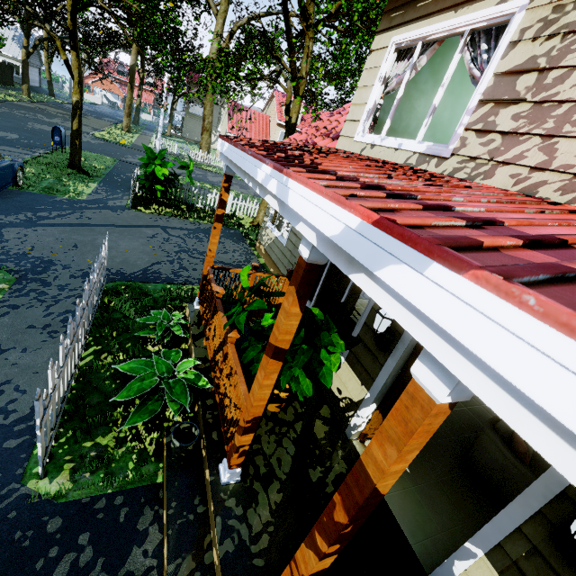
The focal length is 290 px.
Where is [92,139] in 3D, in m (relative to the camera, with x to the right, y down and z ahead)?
(-14.59, -11.04, 21.47)

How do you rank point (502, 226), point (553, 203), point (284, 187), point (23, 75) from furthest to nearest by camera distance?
point (23, 75) > point (553, 203) > point (284, 187) > point (502, 226)

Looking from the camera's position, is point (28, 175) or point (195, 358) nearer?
point (195, 358)

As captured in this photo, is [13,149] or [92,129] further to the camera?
[92,129]

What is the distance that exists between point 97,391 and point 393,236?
4.53 meters

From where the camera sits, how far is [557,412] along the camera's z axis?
0.61m

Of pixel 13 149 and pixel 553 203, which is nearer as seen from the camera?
pixel 553 203

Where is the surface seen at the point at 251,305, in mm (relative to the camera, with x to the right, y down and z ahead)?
(-428, 206, 3385)

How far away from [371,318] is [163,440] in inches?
123

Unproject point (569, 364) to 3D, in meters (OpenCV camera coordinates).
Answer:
(0.59, 0.16, 0.60)

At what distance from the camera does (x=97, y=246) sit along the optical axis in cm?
758

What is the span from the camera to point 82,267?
6.50 metres

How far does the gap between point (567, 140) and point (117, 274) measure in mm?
7636

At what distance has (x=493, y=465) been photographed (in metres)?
3.98

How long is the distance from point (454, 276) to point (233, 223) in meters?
12.8

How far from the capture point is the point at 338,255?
147 centimetres

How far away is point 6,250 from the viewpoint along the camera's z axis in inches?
244

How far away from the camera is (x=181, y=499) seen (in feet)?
9.71

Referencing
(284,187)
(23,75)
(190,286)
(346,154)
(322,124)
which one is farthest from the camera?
(23,75)

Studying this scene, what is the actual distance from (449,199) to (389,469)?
5.07 ft

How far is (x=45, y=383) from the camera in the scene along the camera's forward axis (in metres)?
3.88

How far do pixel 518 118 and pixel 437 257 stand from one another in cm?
273

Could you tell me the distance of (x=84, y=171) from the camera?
13.0m
